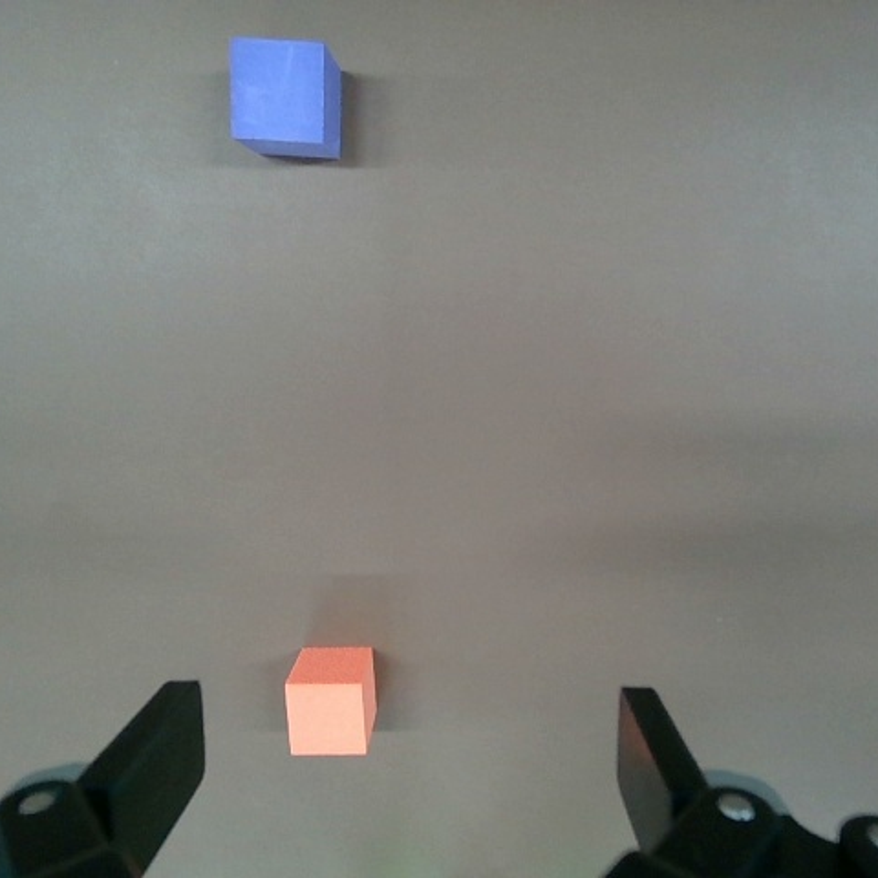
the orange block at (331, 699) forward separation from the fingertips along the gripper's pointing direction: 36.0 cm
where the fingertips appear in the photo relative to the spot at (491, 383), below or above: Below
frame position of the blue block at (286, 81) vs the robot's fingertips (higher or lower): Higher
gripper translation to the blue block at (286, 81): Left: 9.9 cm, up: 25.4 cm, forward: 31.6 cm
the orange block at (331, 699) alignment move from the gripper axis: Left: 8.7 cm, down: 18.1 cm
